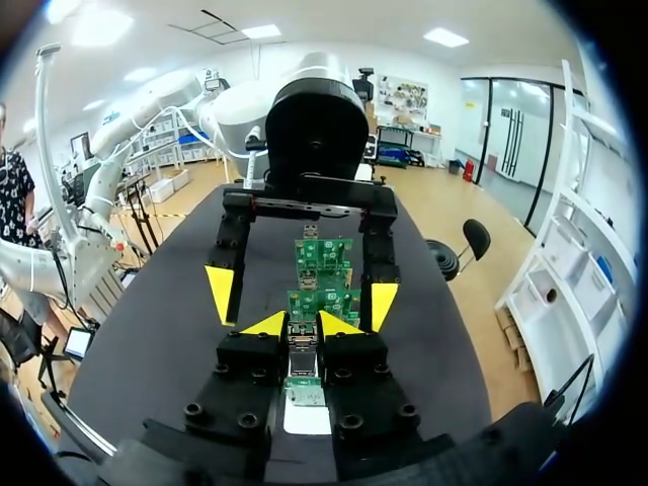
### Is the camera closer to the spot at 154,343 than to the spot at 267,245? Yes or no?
Yes

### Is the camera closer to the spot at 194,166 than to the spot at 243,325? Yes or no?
No

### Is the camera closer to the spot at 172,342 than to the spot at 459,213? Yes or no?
Yes

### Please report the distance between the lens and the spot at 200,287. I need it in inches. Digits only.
14.4

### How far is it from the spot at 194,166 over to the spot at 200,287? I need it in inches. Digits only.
176.7

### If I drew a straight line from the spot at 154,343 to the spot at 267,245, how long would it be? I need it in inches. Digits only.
12.6

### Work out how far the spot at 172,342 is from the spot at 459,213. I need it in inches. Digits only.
111.6

